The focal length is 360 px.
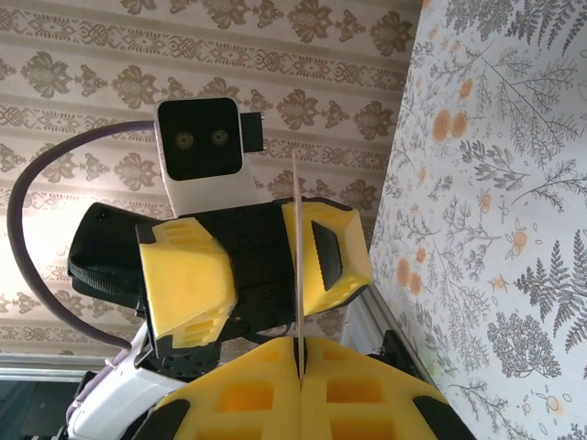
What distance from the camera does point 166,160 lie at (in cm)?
18.5

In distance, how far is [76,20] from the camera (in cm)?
54.0

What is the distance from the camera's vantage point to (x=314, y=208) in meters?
0.17

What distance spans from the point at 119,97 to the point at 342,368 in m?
0.63

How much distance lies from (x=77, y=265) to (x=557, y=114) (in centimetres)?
36.0

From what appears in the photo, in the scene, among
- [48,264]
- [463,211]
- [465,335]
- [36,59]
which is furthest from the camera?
[48,264]

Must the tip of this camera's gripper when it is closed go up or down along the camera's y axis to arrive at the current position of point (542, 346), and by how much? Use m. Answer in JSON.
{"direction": "down", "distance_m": 0.059}

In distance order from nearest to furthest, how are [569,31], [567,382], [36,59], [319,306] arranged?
[319,306]
[567,382]
[569,31]
[36,59]

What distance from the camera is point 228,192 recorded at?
0.20 m

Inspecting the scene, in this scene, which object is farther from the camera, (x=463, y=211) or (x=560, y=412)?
(x=463, y=211)

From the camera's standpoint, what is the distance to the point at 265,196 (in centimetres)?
66.1

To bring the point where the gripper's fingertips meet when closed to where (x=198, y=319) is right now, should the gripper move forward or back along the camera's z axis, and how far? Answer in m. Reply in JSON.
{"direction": "forward", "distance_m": 0.028}

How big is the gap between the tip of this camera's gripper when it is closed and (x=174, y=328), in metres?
0.05

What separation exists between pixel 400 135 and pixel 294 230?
1.443 ft

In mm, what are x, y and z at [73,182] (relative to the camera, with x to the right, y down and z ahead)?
(-381, -63, 609)

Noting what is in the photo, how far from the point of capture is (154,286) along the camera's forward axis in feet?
0.41

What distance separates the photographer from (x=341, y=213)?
159 mm

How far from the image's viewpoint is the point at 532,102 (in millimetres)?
294

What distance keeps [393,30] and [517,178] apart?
15.79 inches

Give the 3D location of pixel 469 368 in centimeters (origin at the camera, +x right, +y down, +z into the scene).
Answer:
(16.7, 14.3, 34.2)

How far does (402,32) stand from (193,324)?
2.036 feet

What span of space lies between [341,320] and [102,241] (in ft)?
1.99

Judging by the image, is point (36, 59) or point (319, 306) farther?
point (36, 59)

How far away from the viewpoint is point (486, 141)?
0.35 meters

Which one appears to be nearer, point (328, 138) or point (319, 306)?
point (319, 306)

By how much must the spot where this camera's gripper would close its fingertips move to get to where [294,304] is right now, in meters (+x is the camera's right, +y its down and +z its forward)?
(-0.002, 0.011, 0.101)

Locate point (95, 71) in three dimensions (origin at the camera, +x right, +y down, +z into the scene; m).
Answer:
(-0.319, -0.236, 0.565)
